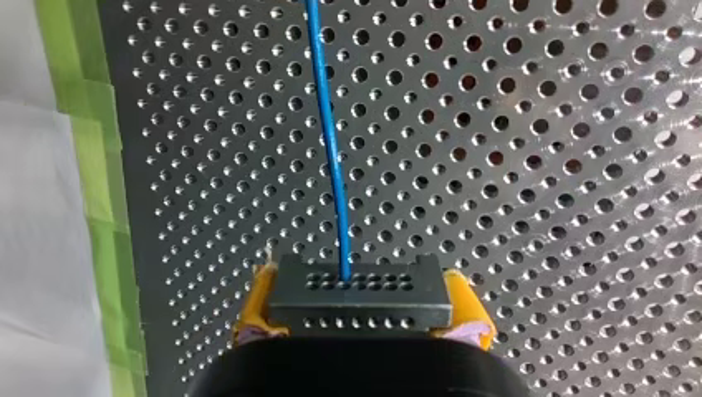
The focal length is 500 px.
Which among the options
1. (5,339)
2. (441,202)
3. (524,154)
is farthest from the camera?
(5,339)

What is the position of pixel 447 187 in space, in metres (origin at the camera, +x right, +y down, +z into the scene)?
(0.056, -0.015, 0.296)

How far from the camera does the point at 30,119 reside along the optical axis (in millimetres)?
372

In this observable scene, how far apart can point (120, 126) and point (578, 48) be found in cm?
29.2

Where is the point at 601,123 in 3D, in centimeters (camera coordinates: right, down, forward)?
(12.8, -4.6, 25.7)

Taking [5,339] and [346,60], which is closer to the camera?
[346,60]

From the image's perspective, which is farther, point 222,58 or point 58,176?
point 58,176

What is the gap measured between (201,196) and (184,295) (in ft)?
0.31

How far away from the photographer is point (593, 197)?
10.75 inches

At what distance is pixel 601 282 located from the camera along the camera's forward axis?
0.29 meters

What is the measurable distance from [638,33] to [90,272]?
42.2 centimetres

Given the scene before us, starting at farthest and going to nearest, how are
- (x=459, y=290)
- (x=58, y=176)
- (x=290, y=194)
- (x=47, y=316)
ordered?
(x=47, y=316), (x=58, y=176), (x=290, y=194), (x=459, y=290)

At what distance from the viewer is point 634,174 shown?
262 mm

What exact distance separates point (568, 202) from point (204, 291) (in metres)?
0.27

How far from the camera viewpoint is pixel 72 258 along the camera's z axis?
1.383 ft

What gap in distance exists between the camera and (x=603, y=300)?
0.969 ft

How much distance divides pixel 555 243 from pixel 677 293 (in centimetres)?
7.1

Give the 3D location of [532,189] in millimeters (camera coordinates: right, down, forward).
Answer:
(101, -13, 281)

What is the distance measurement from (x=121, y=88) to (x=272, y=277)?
0.880ft

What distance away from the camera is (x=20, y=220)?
1.400 feet

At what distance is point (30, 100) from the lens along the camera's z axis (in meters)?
0.36

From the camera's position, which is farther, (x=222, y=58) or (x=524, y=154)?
(x=222, y=58)

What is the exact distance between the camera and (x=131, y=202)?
373mm
